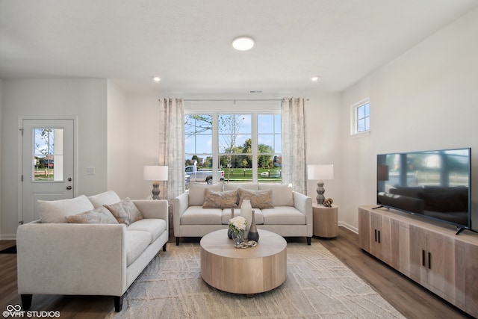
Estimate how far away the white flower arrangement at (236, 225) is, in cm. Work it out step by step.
Edge pixels: (228, 224), (247, 224)
Actual size ~ 18.7 cm
Apparent size = 247 - 228 = 19 px
Focal length ~ 230 px
Distance = focal length * actual size / apparent size = 230 * 18.7 / 19 = 226.4 cm
